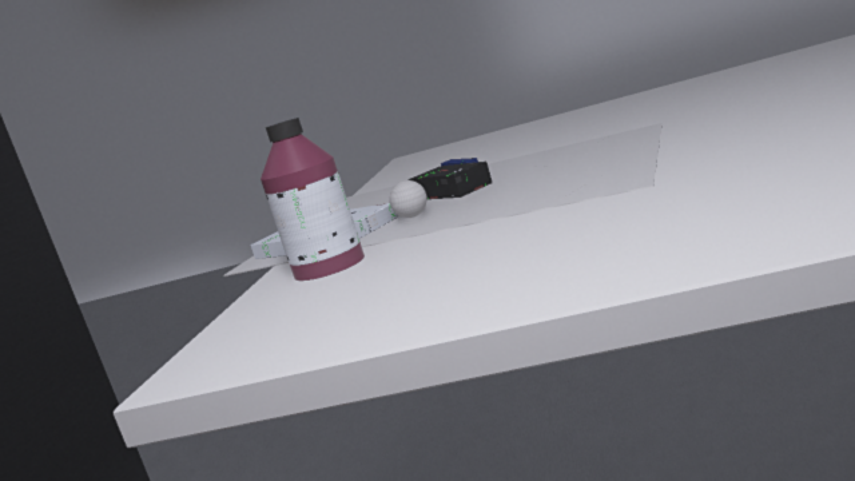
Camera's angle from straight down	77 degrees
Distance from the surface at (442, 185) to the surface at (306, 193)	23.0cm
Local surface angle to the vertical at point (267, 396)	0 degrees
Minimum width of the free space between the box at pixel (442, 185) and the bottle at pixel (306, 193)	16.1cm
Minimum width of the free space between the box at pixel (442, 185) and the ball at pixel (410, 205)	4.0cm
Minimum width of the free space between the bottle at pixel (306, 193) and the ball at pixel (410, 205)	8.5cm
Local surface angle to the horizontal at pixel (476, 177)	90 degrees
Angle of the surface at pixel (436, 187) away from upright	0 degrees
